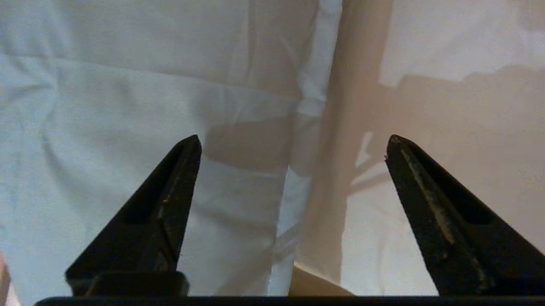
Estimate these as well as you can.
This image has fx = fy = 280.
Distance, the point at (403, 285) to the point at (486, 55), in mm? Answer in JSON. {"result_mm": 168}
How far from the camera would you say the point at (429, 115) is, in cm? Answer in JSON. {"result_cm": 18.6}
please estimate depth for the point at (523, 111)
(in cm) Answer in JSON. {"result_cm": 16.3}
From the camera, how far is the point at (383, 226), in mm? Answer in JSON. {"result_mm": 202}
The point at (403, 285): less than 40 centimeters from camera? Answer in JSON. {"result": true}
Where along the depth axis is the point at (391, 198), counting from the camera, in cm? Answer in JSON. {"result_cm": 19.8}
